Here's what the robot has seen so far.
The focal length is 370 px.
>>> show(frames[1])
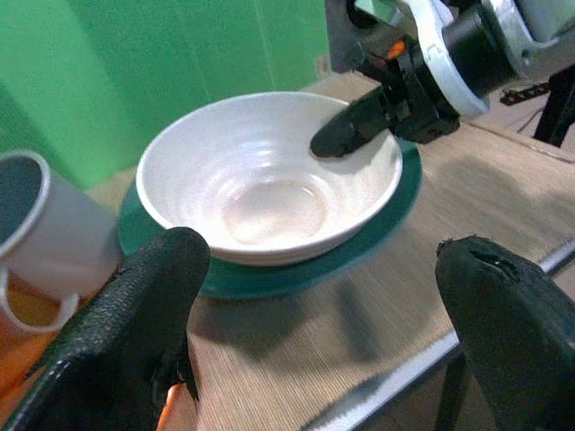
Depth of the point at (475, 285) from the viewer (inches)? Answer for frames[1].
3.2

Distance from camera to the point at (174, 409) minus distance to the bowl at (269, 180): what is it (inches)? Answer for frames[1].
-3.3

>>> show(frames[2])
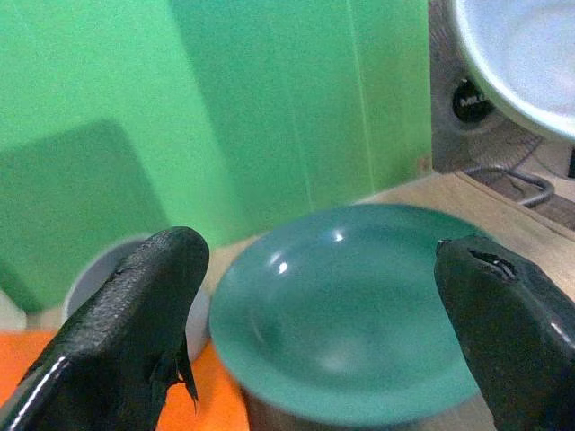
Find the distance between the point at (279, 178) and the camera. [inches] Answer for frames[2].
16.0

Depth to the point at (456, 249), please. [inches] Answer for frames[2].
3.5

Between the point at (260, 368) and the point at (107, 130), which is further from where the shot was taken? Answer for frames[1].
point at (107, 130)

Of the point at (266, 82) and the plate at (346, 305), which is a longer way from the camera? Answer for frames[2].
point at (266, 82)

